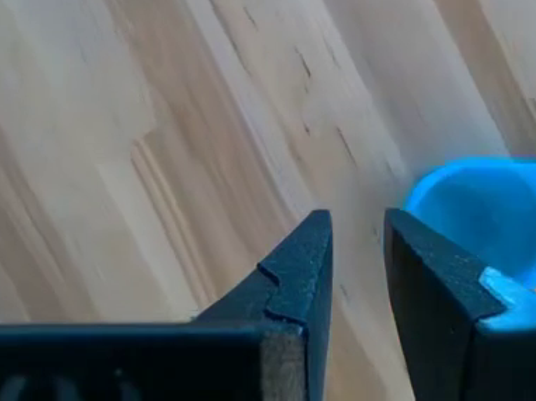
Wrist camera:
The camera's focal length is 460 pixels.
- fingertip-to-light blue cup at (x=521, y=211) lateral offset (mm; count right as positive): 72
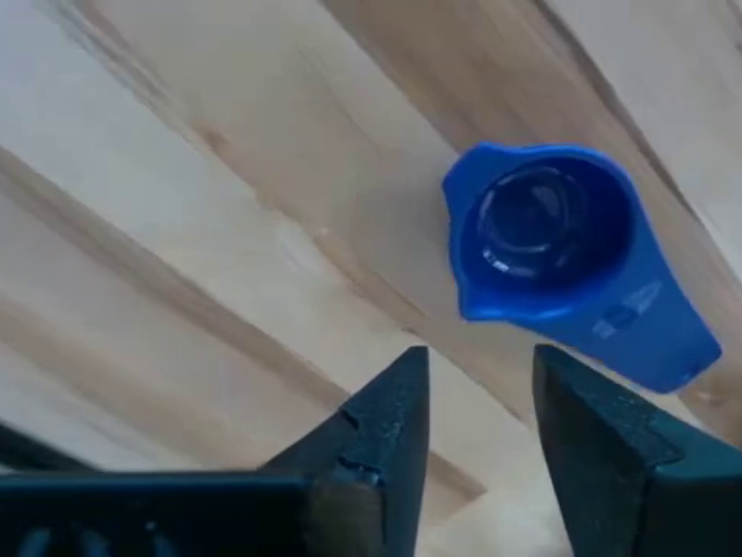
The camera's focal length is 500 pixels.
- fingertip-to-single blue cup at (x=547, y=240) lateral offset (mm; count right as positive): 24
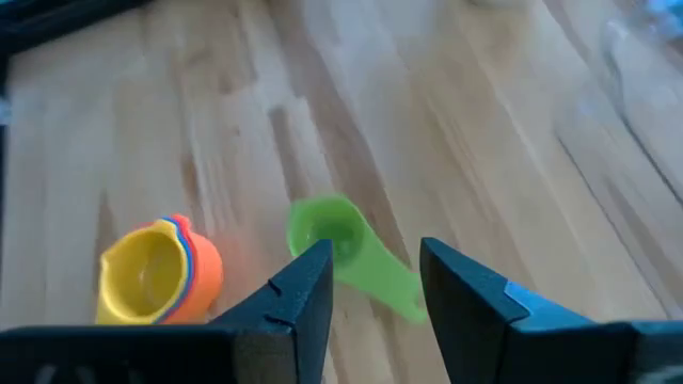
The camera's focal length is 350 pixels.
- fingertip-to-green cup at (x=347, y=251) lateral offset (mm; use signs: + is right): -12
